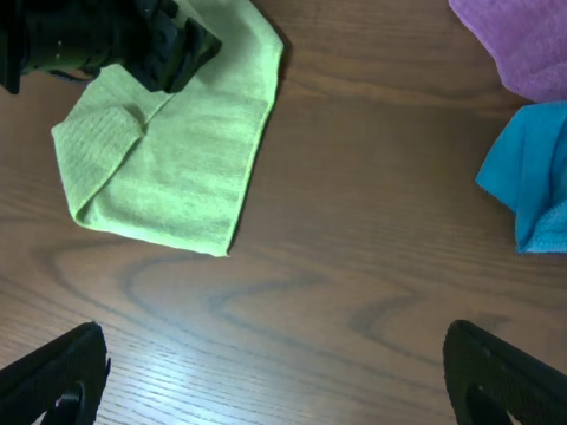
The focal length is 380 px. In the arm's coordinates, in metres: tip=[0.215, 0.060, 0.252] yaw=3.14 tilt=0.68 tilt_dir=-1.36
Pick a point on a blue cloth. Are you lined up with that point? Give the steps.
Blue cloth: at (565, 170)
Going straight down, the gripper lands at: (320, 315)
Offset right in the image ~ 0.193 m
Offset up in the image ~ 0.110 m
Image right, in the arm's axes = (cos(yaw), sin(yaw)) = (cos(3.14), sin(3.14)) = (-1.000, 0.002)
Image up, in the arm's axes = (-sin(yaw), cos(yaw)) = (-0.002, -1.000)
Move = offset right * image right + offset up * image up = 0.193 * (-1.000, 0.002) + 0.110 * (-0.002, -1.000) = (-0.193, -0.110) m
New position = tip + move = (0.215, 0.060) + (-0.193, -0.110) = (0.022, -0.050) m
Length of the move = sqrt((-0.193)**2 + (-0.110)**2) = 0.222 m
Lined up (within 0.02 m)? 0.222 >= 0.02, so no
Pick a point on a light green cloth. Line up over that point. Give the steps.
Light green cloth: at (156, 149)
Going straight down, the gripper lands at: (320, 315)
Offset right in the image ~ -0.169 m
Offset up in the image ~ 0.170 m
Image right, in the arm's axes = (cos(yaw), sin(yaw)) = (cos(3.14), sin(3.14)) = (-1.000, 0.002)
Image up, in the arm's axes = (-sin(yaw), cos(yaw)) = (-0.002, -1.000)
Move = offset right * image right + offset up * image up = -0.169 * (-1.000, 0.002) + 0.170 * (-0.002, -1.000) = (0.169, -0.170) m
New position = tip + move = (0.215, 0.060) + (0.169, -0.170) = (0.384, -0.110) m
Length of the move = sqrt(0.169**2 + (-0.170)**2) = 0.240 m
Lined up before the move (within 0.02 m)? 0.240 >= 0.02, so no
